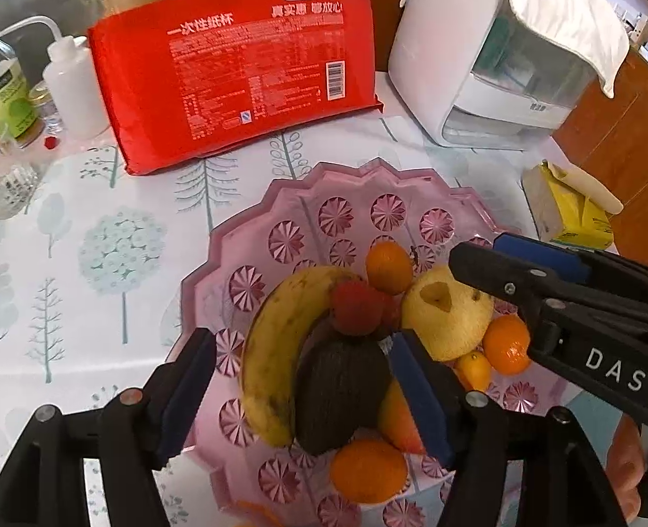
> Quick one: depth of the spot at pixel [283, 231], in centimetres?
That's 21.5cm.
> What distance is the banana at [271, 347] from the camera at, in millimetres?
Depth: 168mm.
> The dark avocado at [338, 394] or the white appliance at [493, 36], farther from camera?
Farther: the white appliance
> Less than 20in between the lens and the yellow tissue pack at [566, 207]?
Yes.
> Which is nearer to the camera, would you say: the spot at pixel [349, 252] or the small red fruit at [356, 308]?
I'd say the small red fruit at [356, 308].
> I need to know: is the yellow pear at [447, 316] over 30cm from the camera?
No.
